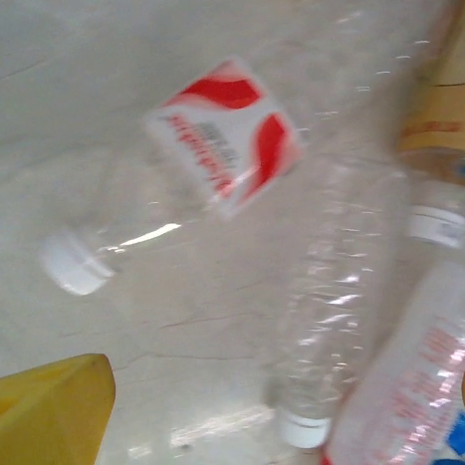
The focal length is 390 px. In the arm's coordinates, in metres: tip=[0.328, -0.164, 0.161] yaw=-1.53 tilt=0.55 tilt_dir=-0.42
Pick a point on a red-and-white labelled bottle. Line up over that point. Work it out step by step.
Red-and-white labelled bottle: at (212, 147)
Where the gripper would land: (223, 296)
Error right in the picture ≈ -0.011 m
Error up in the picture ≈ 0.071 m
Picture right, in the arm's axes = (cos(yaw), sin(yaw)) = (cos(-1.53), sin(-1.53)) = (0.041, -0.999)
Picture up, in the arm's axes = (-sin(yaw), cos(yaw)) = (0.999, 0.041)
Move = error right · picture right + error up · picture up = -0.011 · (0.041, -0.999) + 0.071 · (0.999, 0.041) = (0.070, 0.014) m
New position = tip + move = (0.328, -0.164) + (0.070, 0.014) = (0.398, -0.150) m
Length of the move = √(0.070² + 0.014²) = 0.071 m
Lined up already (within 0.02 m)? 0.071 ≥ 0.02, so no
